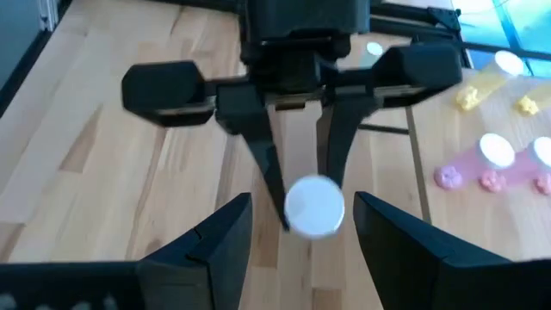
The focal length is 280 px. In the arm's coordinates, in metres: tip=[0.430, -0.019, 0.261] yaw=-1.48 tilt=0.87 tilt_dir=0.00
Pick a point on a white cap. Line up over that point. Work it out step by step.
White cap: pixel (314, 205)
Spot straight below the gripper: (298, 218)
Error right in the image ≈ 0.008 m
Error up in the image ≈ 0.006 m
Image right, in the arm's axes = (cos(yaw), sin(yaw)) = (cos(-1.48), sin(-1.48)) = (0.091, -0.996)
Image up, in the arm's axes = (-sin(yaw), cos(yaw)) = (0.996, 0.091)
Move = error right * image right + error up * image up = 0.008 * (0.091, -0.996) + 0.006 * (0.996, 0.091) = (0.007, -0.007) m
Goal = tip + move = (0.430, -0.019) + (0.007, -0.007) = (0.437, -0.026) m
Distance to move = sqrt(0.007^2 + (-0.007)^2) = 0.010 m
Already lined up (within 0.02 m)? 0.010 < 0.02, so yes
